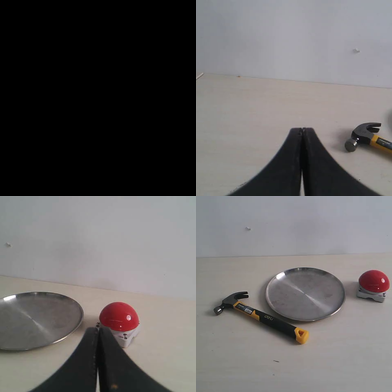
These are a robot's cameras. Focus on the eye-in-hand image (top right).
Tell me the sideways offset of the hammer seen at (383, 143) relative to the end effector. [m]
0.165 m right
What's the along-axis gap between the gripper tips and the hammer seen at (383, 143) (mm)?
244 mm
